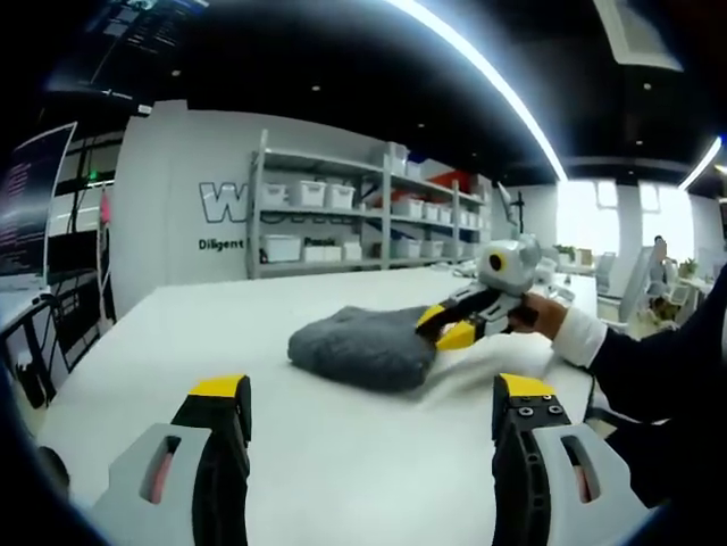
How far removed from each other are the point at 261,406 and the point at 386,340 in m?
0.172

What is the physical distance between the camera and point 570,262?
2699 millimetres

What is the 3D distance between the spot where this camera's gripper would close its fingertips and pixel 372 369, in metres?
0.149

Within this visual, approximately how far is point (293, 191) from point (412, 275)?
5.396ft

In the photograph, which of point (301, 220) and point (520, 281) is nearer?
point (520, 281)

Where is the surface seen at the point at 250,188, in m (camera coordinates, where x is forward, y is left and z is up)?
(2.399, 1.335, 0.949)

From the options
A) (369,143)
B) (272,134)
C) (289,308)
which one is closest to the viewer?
(289,308)

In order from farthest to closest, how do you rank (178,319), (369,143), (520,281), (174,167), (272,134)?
(369,143)
(272,134)
(174,167)
(178,319)
(520,281)

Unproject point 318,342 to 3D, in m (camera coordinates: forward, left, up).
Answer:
(0.303, 0.064, -0.093)

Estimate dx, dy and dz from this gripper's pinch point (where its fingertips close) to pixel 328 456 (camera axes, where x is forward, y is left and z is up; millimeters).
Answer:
(34, 30, -106)

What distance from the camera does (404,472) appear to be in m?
0.140

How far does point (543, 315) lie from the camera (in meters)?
0.285

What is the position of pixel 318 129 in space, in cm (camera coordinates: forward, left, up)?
(285.0, 67.4, 195.5)

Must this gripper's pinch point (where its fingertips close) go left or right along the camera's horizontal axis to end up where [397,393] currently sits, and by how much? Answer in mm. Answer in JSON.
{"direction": "right", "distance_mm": 38}

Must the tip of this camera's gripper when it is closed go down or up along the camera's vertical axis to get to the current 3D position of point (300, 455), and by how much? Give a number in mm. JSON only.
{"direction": "down", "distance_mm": 106}

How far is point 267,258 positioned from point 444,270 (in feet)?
5.686

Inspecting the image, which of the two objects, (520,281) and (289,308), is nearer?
(520,281)

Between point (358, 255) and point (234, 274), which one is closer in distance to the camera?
point (234, 274)

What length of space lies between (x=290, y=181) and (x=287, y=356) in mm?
2766

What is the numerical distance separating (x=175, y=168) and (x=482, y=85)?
3.601 m

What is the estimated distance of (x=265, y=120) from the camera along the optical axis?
239.8 cm

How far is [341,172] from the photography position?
9.213 ft

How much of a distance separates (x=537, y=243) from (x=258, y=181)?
214.8 cm

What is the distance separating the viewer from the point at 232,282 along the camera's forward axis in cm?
94.6

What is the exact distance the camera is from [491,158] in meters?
3.949

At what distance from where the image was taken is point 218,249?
2.293m

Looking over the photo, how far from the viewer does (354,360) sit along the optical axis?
0.271 m
